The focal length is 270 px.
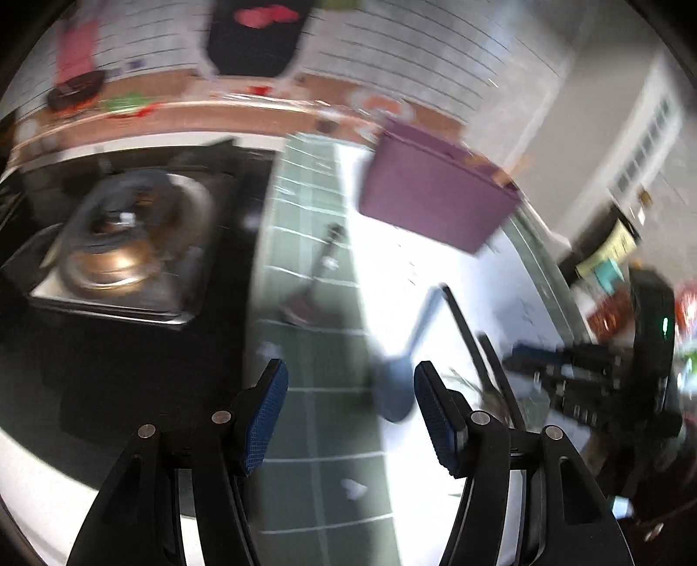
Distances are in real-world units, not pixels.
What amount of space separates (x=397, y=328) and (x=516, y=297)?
206mm

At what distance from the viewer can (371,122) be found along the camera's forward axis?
391mm

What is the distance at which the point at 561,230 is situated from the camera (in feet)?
1.226

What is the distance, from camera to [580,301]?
34.5 cm

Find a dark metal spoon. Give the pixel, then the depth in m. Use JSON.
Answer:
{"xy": [307, 292], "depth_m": 0.214}

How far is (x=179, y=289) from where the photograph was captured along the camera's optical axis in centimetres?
17.1

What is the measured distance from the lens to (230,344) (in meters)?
0.168

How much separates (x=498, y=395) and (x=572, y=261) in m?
0.370

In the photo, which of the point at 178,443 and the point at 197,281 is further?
the point at 197,281

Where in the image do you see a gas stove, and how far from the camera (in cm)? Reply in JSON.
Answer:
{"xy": [126, 252], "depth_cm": 15.9}

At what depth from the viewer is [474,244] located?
31.6 centimetres

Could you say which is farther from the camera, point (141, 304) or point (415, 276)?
point (415, 276)

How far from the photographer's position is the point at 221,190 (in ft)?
0.808

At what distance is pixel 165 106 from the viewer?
11.20 inches

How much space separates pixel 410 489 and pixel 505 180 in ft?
1.173

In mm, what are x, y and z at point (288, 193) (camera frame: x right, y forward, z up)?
(-68, 281, 114)

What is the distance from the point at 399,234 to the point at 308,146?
22.0 centimetres

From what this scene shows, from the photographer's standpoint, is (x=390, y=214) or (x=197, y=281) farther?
(x=390, y=214)

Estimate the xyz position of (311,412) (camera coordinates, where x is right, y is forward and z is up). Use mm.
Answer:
(-25, 160, -77)
